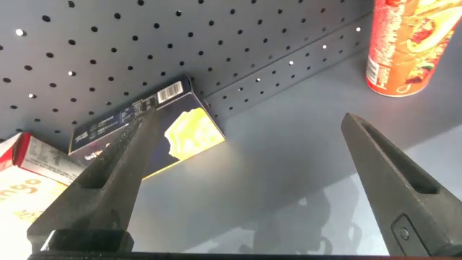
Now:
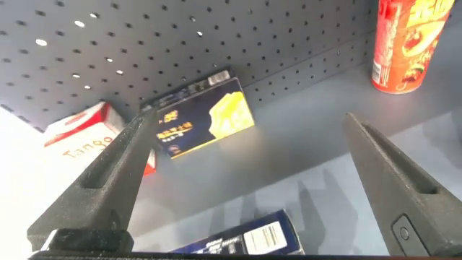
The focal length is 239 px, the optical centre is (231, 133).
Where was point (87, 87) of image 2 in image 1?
out of view
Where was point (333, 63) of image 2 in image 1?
[318, 57]
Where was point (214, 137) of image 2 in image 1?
[176, 159]
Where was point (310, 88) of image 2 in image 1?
[292, 90]
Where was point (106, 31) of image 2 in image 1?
out of view
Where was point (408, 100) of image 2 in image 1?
[411, 104]
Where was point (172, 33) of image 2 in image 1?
[94, 39]
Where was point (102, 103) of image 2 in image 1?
[19, 135]
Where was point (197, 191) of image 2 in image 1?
[157, 232]
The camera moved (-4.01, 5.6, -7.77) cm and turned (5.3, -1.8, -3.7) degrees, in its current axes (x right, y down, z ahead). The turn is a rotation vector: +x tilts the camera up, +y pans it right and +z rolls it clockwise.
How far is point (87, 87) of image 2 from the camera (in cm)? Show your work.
Match in image 1: out of view, so can't triangulate
Depth by eye ≈ 33.4 cm
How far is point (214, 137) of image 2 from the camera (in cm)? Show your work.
Match in image 1: (176, 159)
Lens distortion: small
Without the rotation = (176, 159) rotated by (-5.3, 1.8, 3.7) degrees = (181, 178)
Parallax in y = 178 - 137 = 41 px
Pixels from centre = 178 - 133 = 45 px
Depth = (focal length × move down - pixels from centre × move ahead) / parallax = (239 × 5.6 - 45 × (-7.77)) / 41 = (1338.4 - (-349.65)) / 41 = 1688.05 / 41 = 41.2 cm
